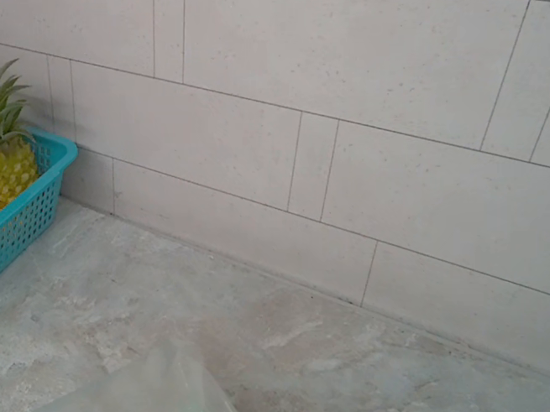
Pixel column 405, row 51 sits 54 cm from the camera.
Pixel column 361, row 388 sits 61 cm from the camera.
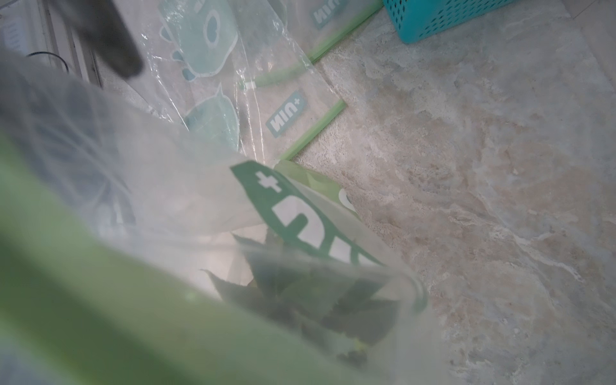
Pixel column 371, row 215 sits 31 cm from the camera.
Pixel column 345, row 168 sits 32 cm from the camera.
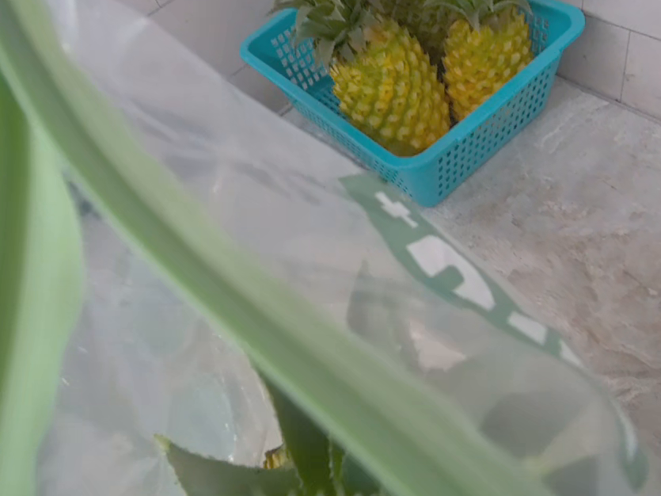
Pixel column 360, row 14 sits 48 cm from the camera.
Pixel column 615, row 196 sits 51 cm from the camera.
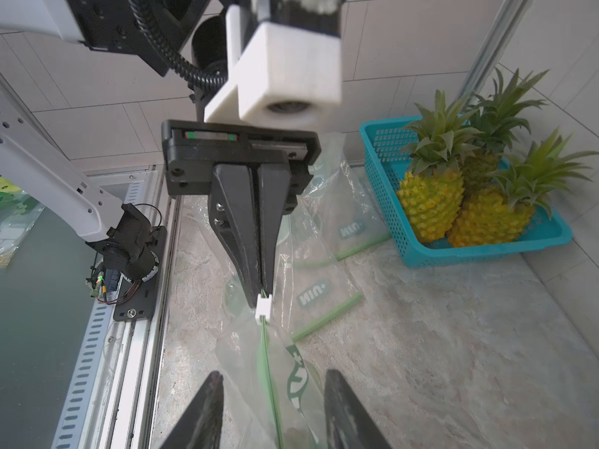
Pixel column 334, row 420 sits 8 cm from the camera.
Pixel column 213, row 294 sits 48 cm from the camera.
